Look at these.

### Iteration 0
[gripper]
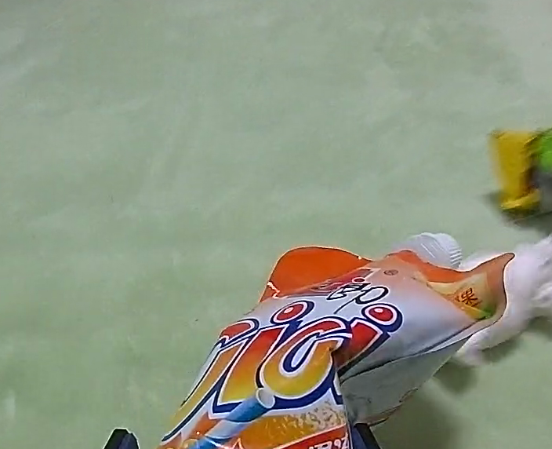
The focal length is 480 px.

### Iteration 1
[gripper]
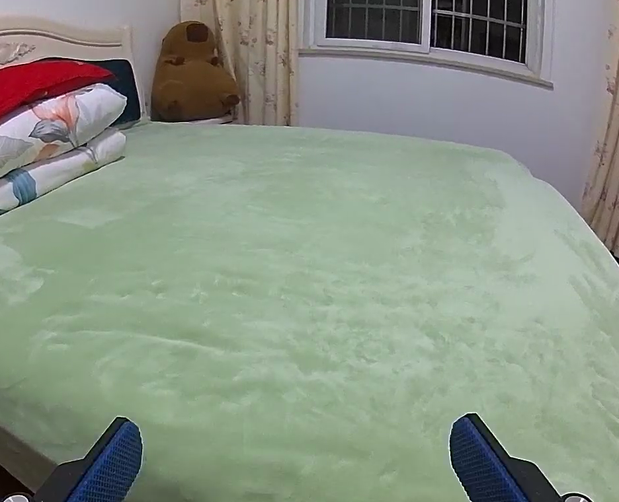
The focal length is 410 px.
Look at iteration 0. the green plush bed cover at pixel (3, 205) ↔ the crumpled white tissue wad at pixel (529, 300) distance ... 0.31 meters
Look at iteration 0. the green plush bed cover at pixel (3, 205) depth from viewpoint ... 0.29 meters
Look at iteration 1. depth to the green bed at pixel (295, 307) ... 0.46 meters
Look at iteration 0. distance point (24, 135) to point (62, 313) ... 0.23 meters
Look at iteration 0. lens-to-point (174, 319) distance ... 0.20 meters
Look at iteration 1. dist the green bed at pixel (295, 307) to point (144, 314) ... 0.18 meters
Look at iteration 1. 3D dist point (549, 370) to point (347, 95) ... 2.33 meters
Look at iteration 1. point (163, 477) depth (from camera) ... 0.26 meters
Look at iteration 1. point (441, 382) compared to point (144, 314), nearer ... point (441, 382)
